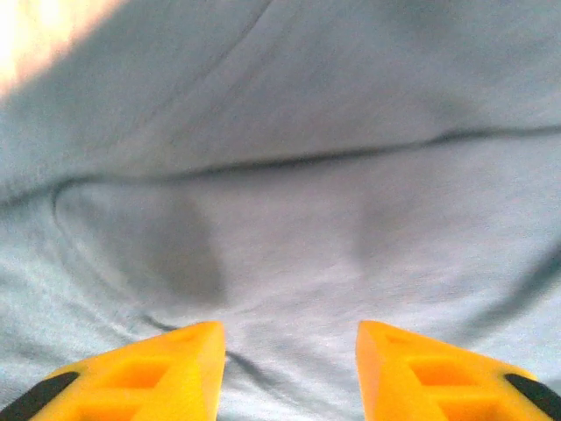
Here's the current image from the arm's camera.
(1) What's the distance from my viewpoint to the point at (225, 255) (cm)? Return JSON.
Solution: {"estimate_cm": 10.5}
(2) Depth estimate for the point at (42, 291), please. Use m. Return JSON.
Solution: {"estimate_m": 0.104}
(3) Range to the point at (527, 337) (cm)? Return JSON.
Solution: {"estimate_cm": 13.5}
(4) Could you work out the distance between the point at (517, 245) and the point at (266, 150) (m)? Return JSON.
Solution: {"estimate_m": 0.090}
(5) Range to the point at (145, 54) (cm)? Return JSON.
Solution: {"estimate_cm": 7.7}
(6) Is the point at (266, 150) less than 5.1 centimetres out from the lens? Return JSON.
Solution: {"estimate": false}
